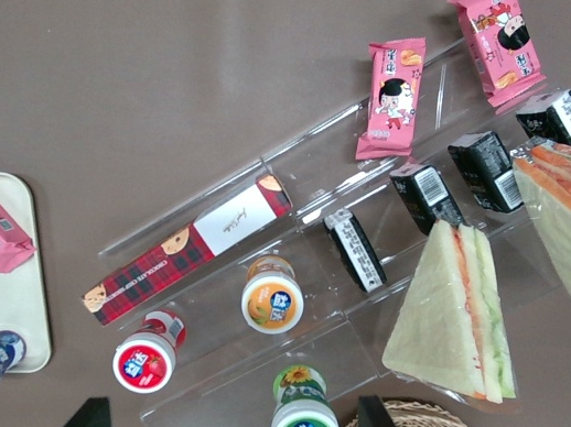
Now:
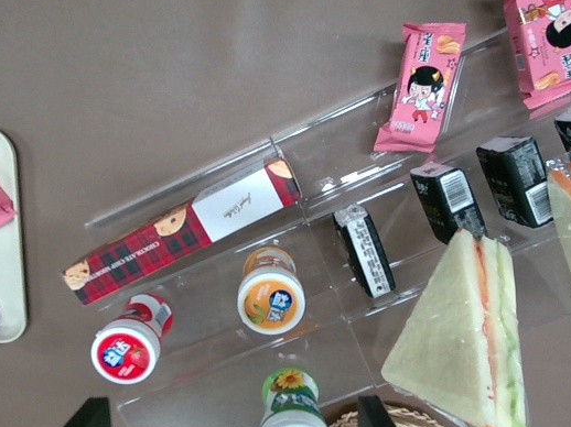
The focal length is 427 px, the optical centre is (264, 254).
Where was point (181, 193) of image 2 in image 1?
[184, 216]
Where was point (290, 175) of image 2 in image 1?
[279, 188]
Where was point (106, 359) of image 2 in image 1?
[127, 370]
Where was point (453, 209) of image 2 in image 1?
[430, 203]
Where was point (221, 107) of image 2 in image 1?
[213, 134]
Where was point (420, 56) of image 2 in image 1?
[387, 70]
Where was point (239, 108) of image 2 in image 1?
[230, 134]
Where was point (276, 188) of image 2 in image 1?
[268, 201]
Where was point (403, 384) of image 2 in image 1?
[402, 368]
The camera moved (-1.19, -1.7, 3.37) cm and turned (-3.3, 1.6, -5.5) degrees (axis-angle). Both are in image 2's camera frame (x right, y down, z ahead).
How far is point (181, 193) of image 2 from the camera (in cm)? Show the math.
In image 1: (184, 216)
Lens distortion: small
Without the rotation = (184, 216) rotated by (3.3, -1.6, 5.5) degrees = (176, 183)
Parallax in y = 183 - 193 = -10 px
Pixels from centre = 183 - 254 = -71 px
Depth = (focal length * move down - pixels from centre * move ahead) / parallax = (427 * (-1.7) - (-71) * 3.37) / (-10) = (-725.9 - (-239.27)) / (-10) = -486.63 / (-10) = 48.7 cm
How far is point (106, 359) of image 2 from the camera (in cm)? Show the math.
In image 1: (127, 370)
Lens distortion: small
Without the rotation = (127, 370) rotated by (3.3, -1.6, 5.5) degrees = (106, 331)
Parallax in y = 331 - 359 = -28 px
Pixels from centre = 331 - 254 = 77 px
Depth = (focal length * move down - pixels from centre * move ahead) / parallax = (427 * (-1.7) - 77 * 3.37) / (-28) = (-725.9 - 259.49) / (-28) = -985.39 / (-28) = 35.2 cm
